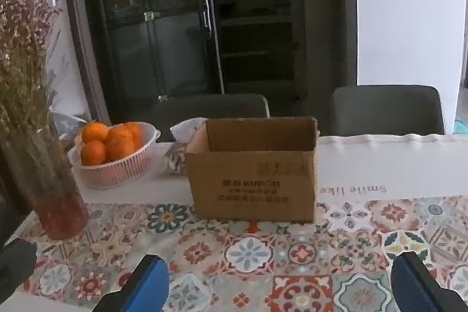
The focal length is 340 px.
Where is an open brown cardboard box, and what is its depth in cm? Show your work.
Pixel: (255, 167)
Opposite edges: (185, 167), (316, 170)
Apparent size = √((316 - 185)² + (170 - 167)²) = 131 px
Physical size ≈ 23.6 cm
Depth = focal length · physical size / apparent size = 340 · 23.6 / 131 = 61.3 cm
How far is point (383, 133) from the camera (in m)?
0.966
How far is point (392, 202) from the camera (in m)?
0.666
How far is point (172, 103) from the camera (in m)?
0.962
